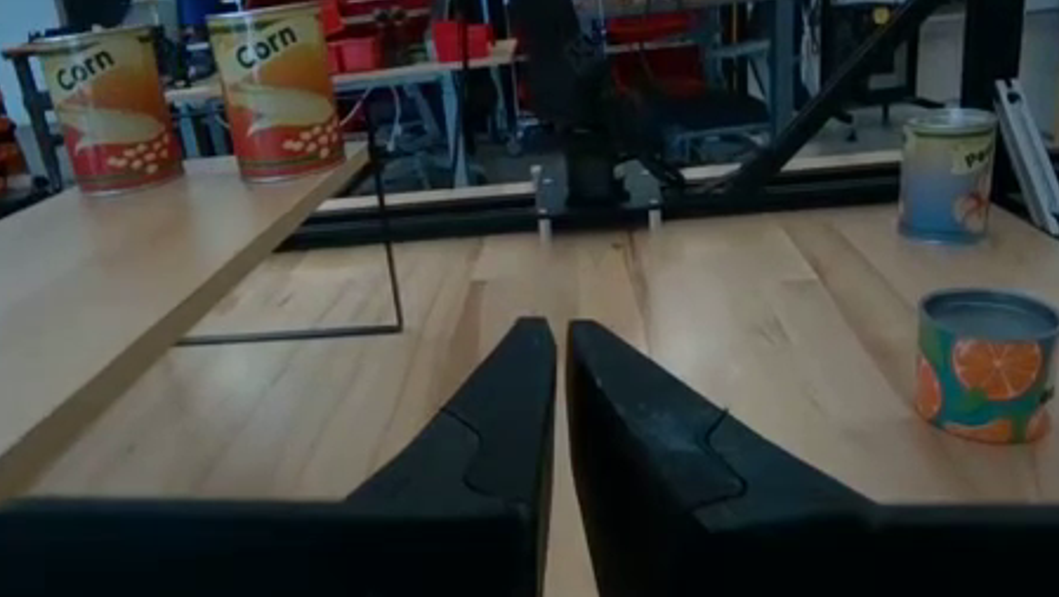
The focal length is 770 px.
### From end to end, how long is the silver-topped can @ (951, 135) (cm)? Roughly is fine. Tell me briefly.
It's about 11 centimetres long.

